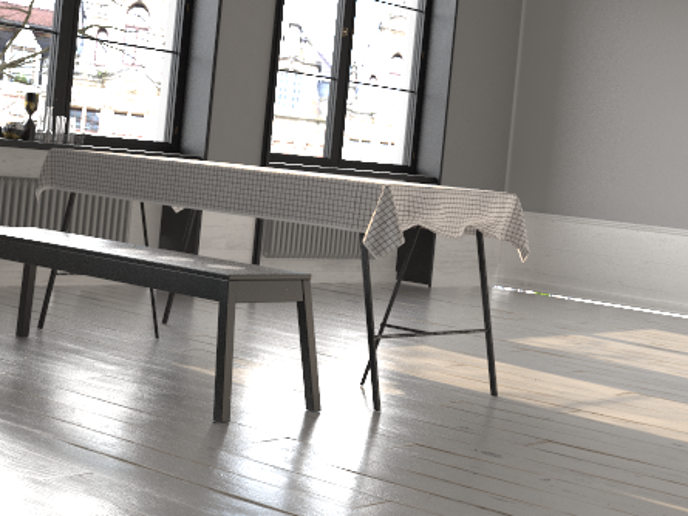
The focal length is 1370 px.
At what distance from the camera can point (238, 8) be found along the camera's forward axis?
817 cm

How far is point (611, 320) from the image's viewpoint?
868 cm

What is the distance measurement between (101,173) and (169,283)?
1279 mm

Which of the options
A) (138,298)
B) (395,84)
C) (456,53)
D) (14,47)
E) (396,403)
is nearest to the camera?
(396,403)

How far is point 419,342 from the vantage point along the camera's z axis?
6.71 metres

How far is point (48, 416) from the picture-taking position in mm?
4190

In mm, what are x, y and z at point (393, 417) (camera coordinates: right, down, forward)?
(169, 538, 4661)

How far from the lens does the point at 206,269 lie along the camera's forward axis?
4451mm

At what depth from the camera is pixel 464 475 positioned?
153 inches

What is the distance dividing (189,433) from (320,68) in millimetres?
50771

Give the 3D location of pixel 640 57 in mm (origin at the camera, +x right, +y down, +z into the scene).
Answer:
(2147, -1447, 9748)

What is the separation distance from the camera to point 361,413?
469 centimetres

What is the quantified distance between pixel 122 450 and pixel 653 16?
22.6ft

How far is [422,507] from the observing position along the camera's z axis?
3.48 m

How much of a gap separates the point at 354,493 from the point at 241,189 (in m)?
1.83

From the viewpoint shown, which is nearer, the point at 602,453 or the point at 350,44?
the point at 602,453

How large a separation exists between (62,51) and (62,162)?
186cm

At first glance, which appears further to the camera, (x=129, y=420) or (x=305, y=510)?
(x=129, y=420)

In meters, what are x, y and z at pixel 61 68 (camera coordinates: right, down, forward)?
(-1.55, -1.04, 7.51)

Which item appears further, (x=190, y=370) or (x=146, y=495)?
(x=190, y=370)

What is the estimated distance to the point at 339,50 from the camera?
30.2 ft

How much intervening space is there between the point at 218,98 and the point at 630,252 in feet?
11.1

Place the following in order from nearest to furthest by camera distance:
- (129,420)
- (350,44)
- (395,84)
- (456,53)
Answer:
(129,420) < (350,44) < (456,53) < (395,84)
